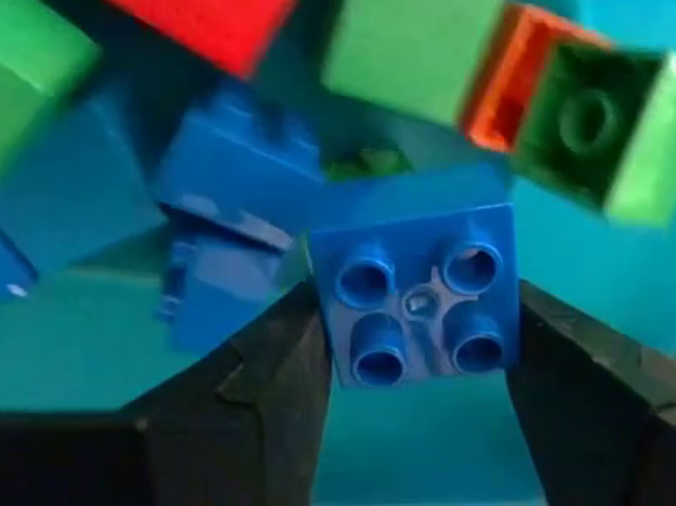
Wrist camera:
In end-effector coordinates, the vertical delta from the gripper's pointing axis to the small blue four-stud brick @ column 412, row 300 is 12 millimeters up.
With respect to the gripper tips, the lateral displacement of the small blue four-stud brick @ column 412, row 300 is 4 millimeters left.
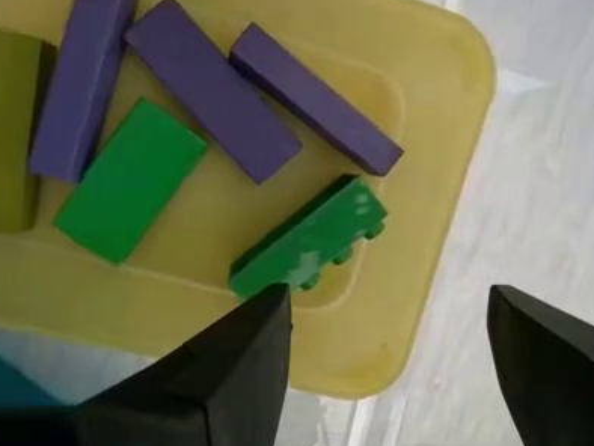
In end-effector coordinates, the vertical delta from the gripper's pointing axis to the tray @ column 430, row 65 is 48 millimeters up.
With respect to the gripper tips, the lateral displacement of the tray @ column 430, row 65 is 29 millimeters right.
